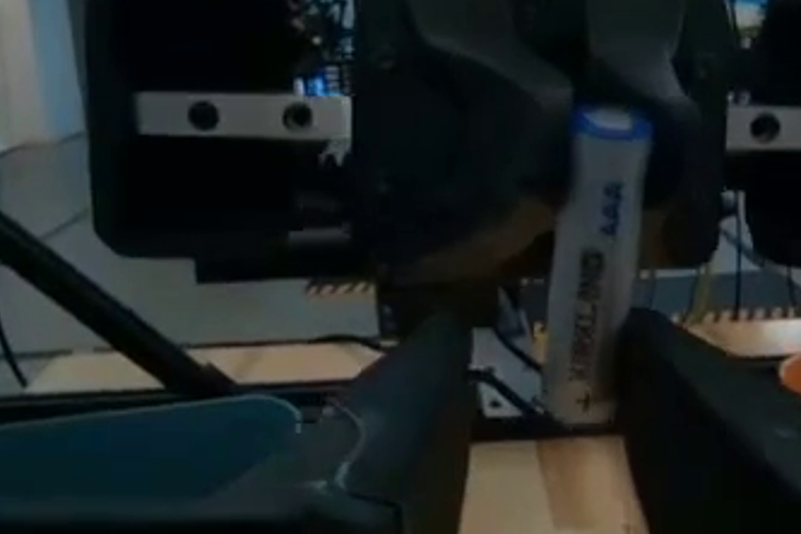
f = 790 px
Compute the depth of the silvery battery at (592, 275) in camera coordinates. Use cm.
About 9.9 centimeters from the camera.
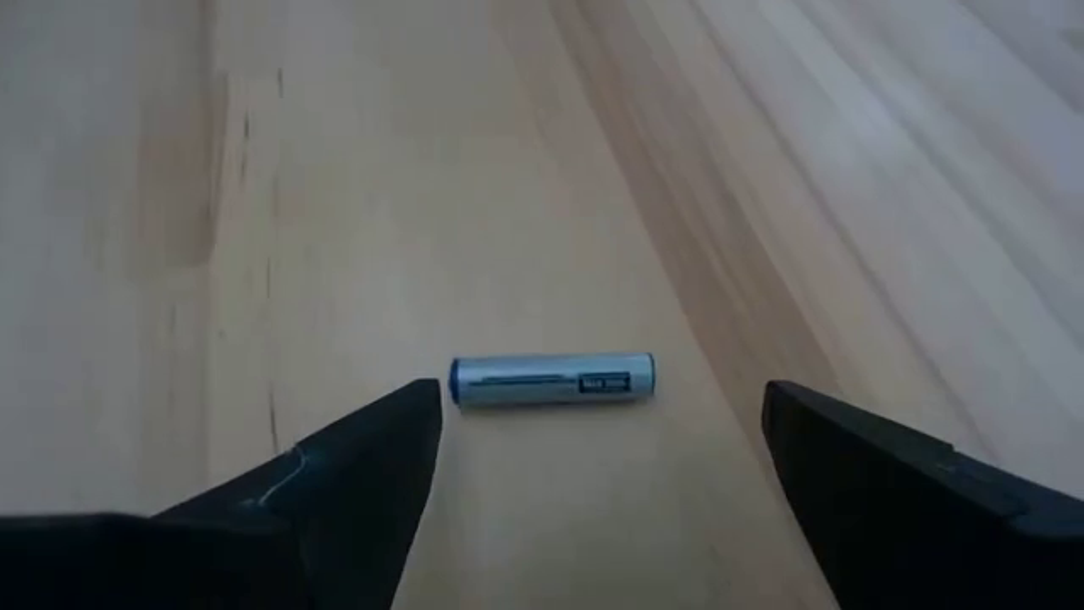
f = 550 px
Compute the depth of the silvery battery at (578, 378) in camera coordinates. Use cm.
About 11.8 centimeters from the camera.
